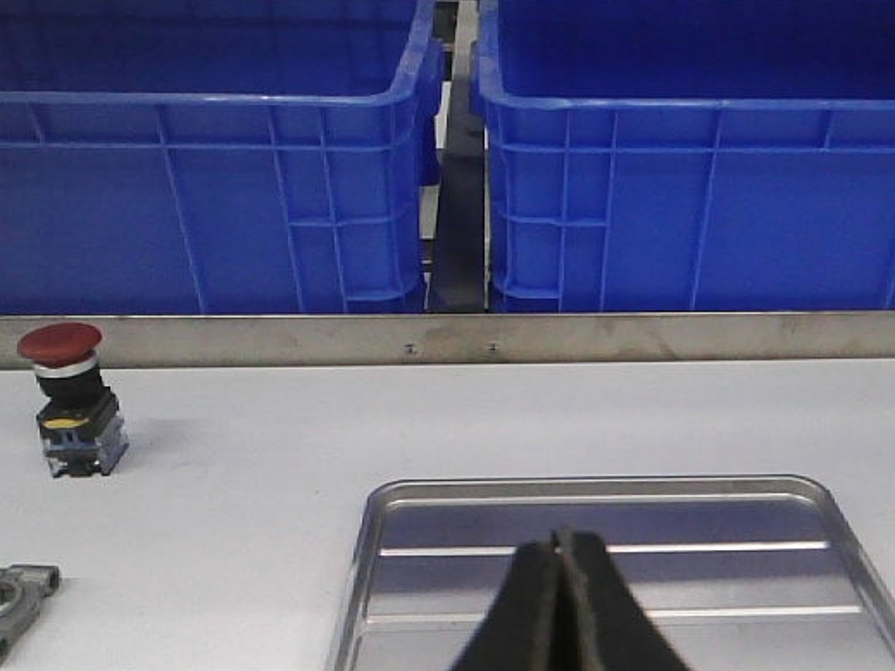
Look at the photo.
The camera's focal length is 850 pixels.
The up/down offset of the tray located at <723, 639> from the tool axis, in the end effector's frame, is 6.3 in down.
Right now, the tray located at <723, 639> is 10.4 in from the gripper tips.
